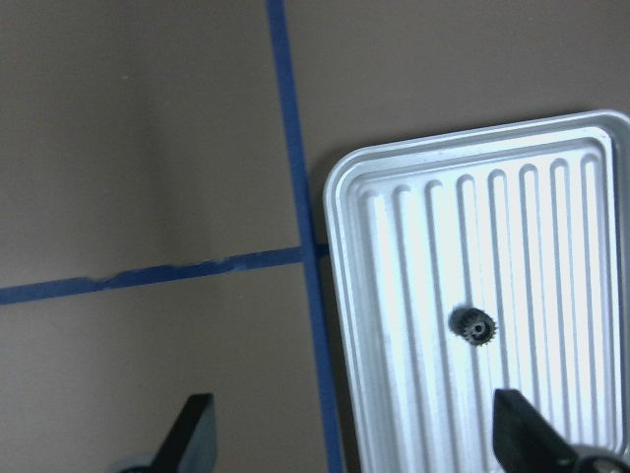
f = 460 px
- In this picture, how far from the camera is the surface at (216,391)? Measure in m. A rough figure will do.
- Depth: 0.29 metres.
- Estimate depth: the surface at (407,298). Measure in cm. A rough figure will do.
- 29 centimetres, roughly.
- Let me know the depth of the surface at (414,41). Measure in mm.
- Looks like 269 millimetres.
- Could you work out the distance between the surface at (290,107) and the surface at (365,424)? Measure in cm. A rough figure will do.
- About 21 centimetres apart.
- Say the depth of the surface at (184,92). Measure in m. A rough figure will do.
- Around 0.26 metres.
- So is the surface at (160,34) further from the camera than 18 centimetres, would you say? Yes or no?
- yes
